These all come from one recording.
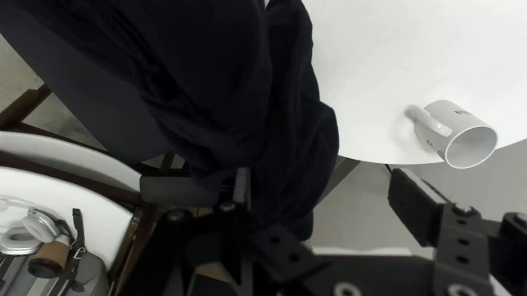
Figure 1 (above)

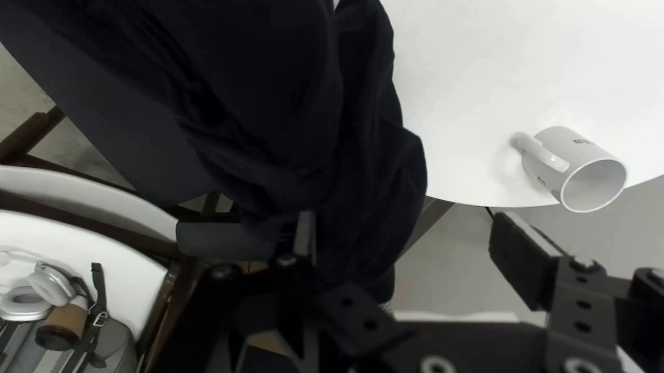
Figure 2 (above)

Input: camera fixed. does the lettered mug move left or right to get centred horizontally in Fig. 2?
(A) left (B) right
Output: (A)
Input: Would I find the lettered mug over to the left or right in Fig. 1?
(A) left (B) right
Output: (B)
